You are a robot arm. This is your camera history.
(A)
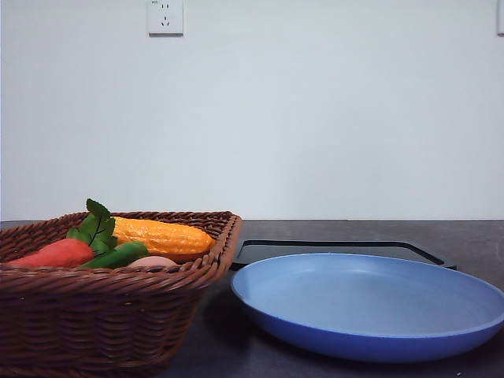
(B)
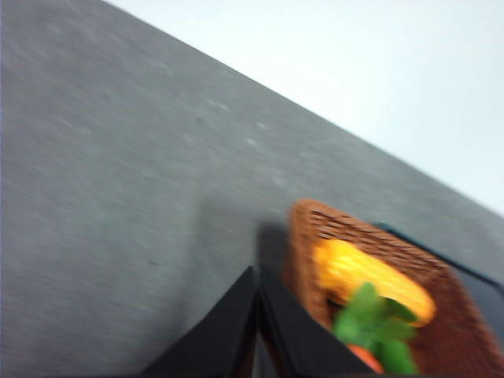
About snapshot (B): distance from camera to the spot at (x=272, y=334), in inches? Approx. 3.4 in.
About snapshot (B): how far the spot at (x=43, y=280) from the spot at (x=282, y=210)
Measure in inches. Approx. 9.8 in.
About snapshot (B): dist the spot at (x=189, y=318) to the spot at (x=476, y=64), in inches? Approx. 29.9 in.
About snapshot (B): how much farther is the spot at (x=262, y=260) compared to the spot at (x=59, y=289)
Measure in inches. Approx. 4.4 in.
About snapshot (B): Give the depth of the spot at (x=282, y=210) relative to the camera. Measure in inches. Approx. 16.1 in.
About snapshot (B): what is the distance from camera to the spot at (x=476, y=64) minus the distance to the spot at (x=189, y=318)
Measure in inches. Approx. 18.9 in.
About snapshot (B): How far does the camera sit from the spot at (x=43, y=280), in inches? Approx. 8.4 in.
